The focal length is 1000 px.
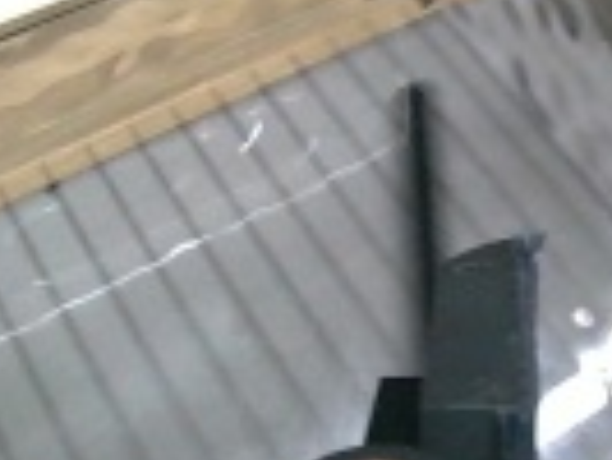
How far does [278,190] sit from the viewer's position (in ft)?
0.750

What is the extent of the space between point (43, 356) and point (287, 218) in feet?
0.185

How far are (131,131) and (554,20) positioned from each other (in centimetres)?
10.0

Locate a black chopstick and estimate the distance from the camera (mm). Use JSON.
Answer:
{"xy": [421, 204], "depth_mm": 222}

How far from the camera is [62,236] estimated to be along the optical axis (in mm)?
229

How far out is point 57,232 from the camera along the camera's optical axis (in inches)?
9.04

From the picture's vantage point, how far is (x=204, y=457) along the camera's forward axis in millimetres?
198

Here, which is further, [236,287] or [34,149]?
[34,149]

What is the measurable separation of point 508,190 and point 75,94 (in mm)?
98

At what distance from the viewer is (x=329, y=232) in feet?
0.726

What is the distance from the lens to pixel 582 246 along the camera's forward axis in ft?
0.695

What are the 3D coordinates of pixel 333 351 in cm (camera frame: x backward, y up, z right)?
(-20.6, -2.5, 0.6)

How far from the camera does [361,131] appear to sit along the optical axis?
23.5 centimetres

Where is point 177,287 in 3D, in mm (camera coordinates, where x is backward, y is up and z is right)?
(-219, -12, -26)

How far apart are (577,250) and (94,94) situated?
11.3 cm

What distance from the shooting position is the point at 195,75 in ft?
0.803

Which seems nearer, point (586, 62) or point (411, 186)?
point (586, 62)
